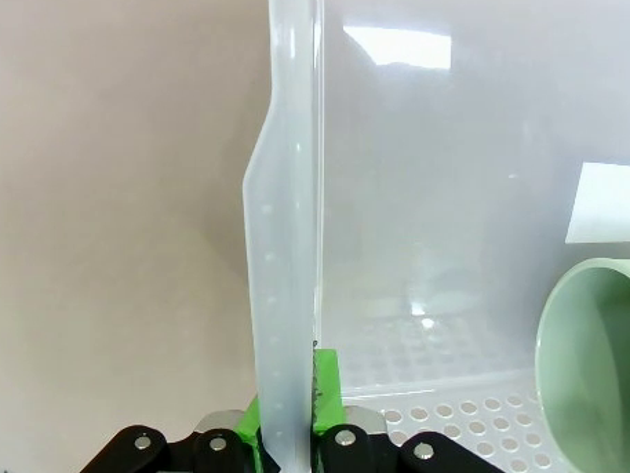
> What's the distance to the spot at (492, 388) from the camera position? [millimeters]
222 mm
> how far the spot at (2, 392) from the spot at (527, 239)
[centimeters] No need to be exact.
31 cm
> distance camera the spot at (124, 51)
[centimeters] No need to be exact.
17 cm
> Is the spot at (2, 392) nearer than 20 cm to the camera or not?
no
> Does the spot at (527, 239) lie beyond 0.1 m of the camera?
yes
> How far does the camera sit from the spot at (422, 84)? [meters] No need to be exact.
0.17 m
